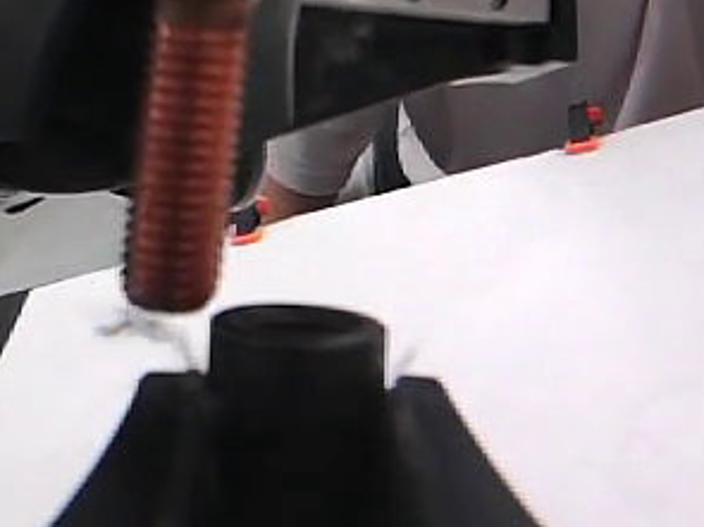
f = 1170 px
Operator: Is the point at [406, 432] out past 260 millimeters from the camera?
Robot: No
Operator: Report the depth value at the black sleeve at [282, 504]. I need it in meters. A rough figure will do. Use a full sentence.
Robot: The distance from the camera to the black sleeve at [282, 504] is 0.11 meters.
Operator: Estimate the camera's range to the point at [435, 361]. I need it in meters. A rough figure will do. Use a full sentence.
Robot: The point at [435, 361] sits 0.47 meters from the camera.
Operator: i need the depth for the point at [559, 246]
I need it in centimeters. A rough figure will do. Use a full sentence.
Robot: In this image, the depth of the point at [559, 246] is roughly 55 centimeters.
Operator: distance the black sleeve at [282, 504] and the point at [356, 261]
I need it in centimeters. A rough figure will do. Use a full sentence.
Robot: The segment joining the black sleeve at [282, 504] and the point at [356, 261] has a length of 48 centimeters.
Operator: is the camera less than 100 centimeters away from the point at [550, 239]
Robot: Yes
